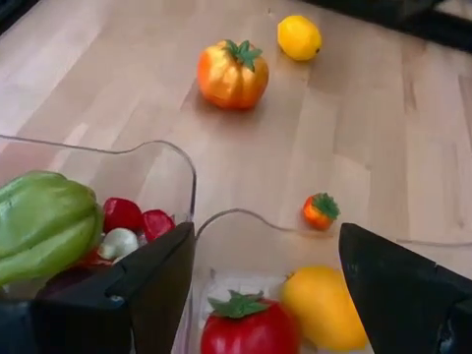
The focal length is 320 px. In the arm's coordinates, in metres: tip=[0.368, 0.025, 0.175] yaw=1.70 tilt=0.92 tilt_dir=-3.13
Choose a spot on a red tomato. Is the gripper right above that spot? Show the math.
Red tomato: pixel (241, 329)
Where the gripper would land: (231, 305)
Gap right in the image ≈ 0.006 m
Gap up in the image ≈ -0.016 m
Image right, in the arm's axes = (cos(yaw), sin(yaw)) = (cos(1.70), sin(1.70)) = (-0.129, 0.992)
Image up, in the arm's axes = (-sin(yaw), cos(yaw)) = (-0.992, -0.129)
Move = gap right * image right + gap up * image up = 0.006 * (-0.129, 0.992) + (-0.016) * (-0.992, -0.129) = (0.015, 0.008) m
New position = tip + move = (0.368, 0.025) + (0.015, 0.008) = (0.383, 0.033) m
Length of the move = sqrt(0.015^2 + 0.008^2) = 0.017 m
Lined up (within 0.02 m)? 0.017 < 0.02, so yes
